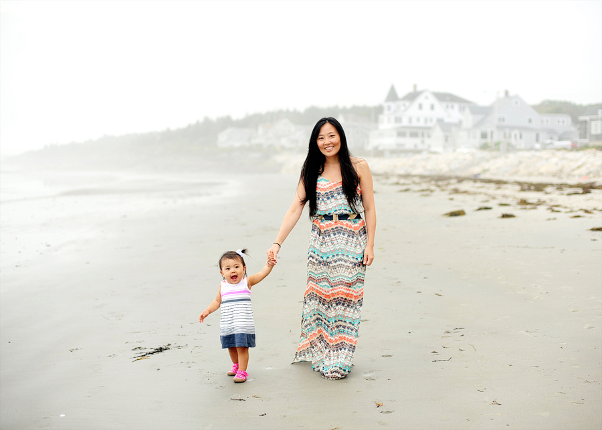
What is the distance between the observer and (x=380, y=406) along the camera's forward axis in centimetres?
291

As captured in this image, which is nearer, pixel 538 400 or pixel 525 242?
pixel 538 400

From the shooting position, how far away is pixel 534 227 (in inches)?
372

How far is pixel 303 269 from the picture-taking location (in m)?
6.80

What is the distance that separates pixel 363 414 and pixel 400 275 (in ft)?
11.8

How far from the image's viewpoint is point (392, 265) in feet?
22.5

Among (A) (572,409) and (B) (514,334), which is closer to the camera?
(A) (572,409)

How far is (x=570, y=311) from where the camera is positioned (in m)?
4.49

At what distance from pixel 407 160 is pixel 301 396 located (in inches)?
1812

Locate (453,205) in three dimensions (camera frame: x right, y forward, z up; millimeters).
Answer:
(4126, 14148, 253)

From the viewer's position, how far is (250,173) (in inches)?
2665

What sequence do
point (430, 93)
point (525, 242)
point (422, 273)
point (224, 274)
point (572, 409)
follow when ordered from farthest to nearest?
point (430, 93), point (525, 242), point (422, 273), point (224, 274), point (572, 409)

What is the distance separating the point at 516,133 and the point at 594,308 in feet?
181

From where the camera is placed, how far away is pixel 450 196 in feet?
58.0

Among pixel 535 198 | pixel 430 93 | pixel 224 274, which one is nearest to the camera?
pixel 224 274

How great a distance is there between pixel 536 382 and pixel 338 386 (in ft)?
3.87

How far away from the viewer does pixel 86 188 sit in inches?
1133

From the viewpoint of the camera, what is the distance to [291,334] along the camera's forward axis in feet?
14.2

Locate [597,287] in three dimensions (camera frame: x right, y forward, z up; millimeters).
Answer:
(2947, 5207, -718)

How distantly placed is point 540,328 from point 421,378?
139 centimetres

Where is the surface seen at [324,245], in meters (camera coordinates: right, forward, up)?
(0.16, 3.51, -0.21)

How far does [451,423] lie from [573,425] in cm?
59
